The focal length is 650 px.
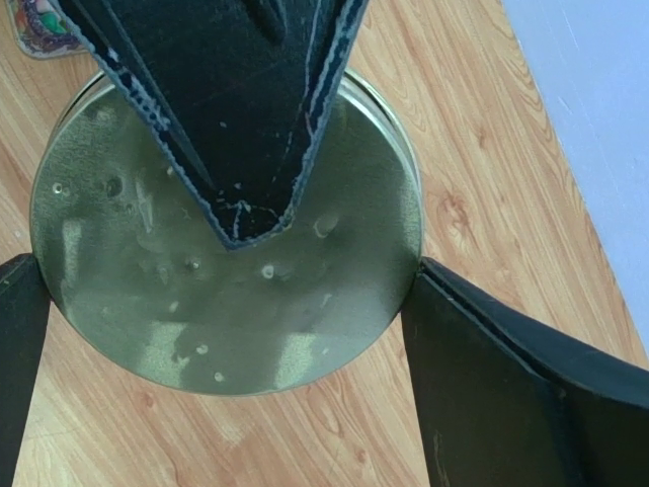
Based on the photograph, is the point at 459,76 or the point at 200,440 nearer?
the point at 200,440

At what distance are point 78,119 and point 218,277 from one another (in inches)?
1.64

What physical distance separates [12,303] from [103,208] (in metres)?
0.03

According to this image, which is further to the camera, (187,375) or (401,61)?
(401,61)

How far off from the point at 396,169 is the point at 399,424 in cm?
43.7

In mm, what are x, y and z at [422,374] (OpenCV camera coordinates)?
(18, 25, 134)

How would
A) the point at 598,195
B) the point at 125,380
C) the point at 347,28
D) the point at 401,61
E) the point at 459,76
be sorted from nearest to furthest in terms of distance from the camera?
the point at 347,28, the point at 125,380, the point at 401,61, the point at 459,76, the point at 598,195

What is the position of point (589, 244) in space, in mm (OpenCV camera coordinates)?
(250, -1, 674)

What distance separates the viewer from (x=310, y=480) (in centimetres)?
48.5

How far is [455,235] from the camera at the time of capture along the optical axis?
564 mm

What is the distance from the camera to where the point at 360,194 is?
12.9cm

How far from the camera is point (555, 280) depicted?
25.36 inches

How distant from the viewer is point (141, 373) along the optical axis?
14.2 cm

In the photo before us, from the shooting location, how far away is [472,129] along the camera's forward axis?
1.883 ft

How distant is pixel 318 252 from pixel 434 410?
3.6cm

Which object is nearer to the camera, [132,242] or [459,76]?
[132,242]

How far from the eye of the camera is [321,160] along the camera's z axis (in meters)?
0.12

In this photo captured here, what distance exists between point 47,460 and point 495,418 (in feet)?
1.12

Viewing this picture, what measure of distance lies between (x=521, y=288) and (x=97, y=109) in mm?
549

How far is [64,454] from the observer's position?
1.232 feet

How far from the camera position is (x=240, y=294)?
0.13 meters

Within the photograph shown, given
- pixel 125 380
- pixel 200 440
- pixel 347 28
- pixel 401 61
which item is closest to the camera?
pixel 347 28

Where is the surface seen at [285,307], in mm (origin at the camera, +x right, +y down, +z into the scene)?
(-9, 13, 137)
